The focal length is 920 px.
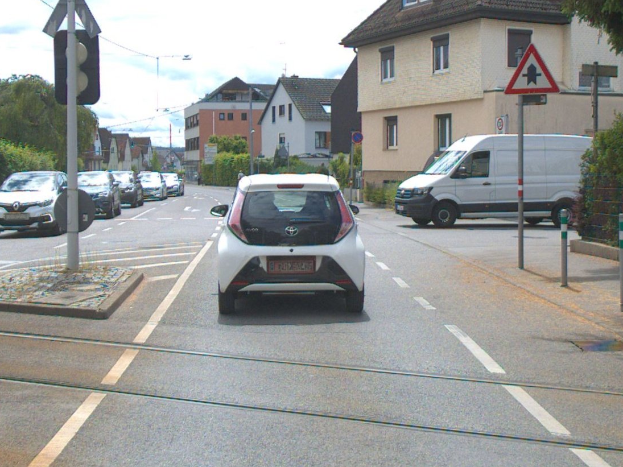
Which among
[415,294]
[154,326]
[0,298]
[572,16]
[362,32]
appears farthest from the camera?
[362,32]

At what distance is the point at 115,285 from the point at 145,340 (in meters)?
3.12

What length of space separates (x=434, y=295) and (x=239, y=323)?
311cm

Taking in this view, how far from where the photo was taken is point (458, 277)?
13.6 metres

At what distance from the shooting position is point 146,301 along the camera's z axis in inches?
431

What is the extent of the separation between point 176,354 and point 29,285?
3.90 meters

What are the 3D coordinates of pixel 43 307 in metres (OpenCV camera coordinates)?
(-2.90, 0.76, 9.90)

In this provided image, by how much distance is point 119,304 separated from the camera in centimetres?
1027

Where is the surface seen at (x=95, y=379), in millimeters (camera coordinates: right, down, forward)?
(-1669, 1069, 7102)

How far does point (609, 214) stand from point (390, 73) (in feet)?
81.2

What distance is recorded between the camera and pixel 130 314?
10.0 metres

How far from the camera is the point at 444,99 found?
1401 inches

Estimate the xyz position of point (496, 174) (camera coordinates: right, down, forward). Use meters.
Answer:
(5.19, -1.58, 25.93)

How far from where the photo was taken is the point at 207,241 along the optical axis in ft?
66.8

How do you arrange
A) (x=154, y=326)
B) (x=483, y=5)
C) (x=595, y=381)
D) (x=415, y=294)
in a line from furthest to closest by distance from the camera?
(x=483, y=5) → (x=415, y=294) → (x=154, y=326) → (x=595, y=381)

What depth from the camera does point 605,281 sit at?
40.6 ft

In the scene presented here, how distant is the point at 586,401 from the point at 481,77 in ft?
92.3

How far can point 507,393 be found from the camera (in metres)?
6.71

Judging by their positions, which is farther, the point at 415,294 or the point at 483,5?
the point at 483,5

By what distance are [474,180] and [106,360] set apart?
19.2 metres

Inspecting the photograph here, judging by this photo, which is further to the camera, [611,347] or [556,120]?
[556,120]

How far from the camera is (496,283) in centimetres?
1296
